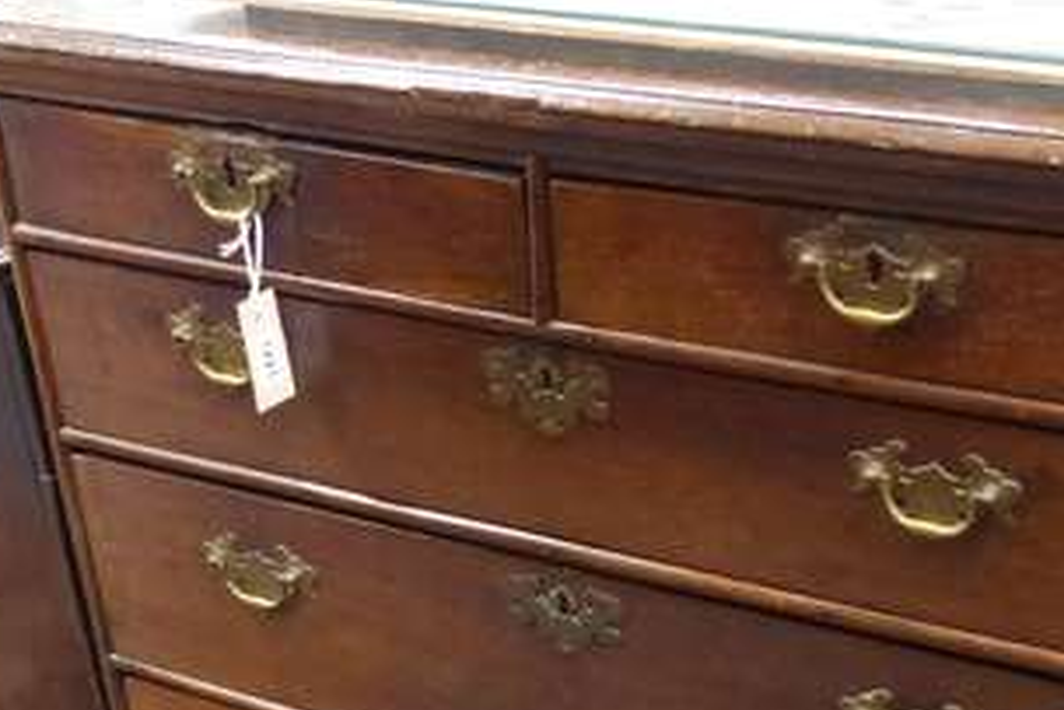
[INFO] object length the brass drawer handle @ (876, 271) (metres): 0.1
